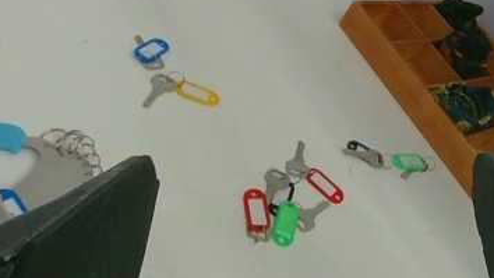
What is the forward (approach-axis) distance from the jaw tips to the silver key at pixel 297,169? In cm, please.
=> 22.7 centimetres more.
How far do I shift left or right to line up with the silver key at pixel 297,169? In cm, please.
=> Should be 1.9 centimetres left.
